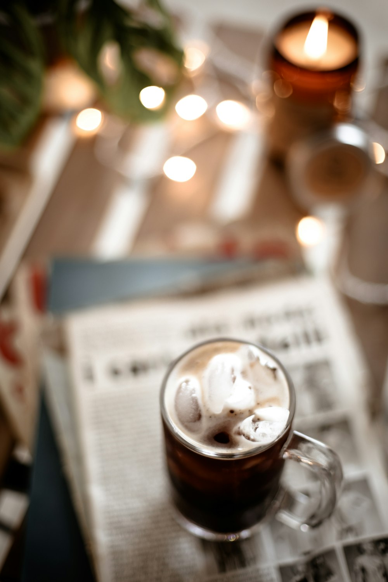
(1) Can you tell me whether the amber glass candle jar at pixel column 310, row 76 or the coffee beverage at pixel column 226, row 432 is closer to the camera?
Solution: the coffee beverage
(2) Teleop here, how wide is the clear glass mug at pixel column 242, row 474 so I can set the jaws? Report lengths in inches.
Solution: 4.4 in
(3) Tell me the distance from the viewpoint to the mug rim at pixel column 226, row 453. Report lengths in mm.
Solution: 427 mm
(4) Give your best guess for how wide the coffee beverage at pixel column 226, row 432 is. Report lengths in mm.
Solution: 73 mm
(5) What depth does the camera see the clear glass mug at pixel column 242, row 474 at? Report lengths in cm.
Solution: 44.7 cm
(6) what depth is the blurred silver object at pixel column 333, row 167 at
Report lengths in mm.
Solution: 623 mm
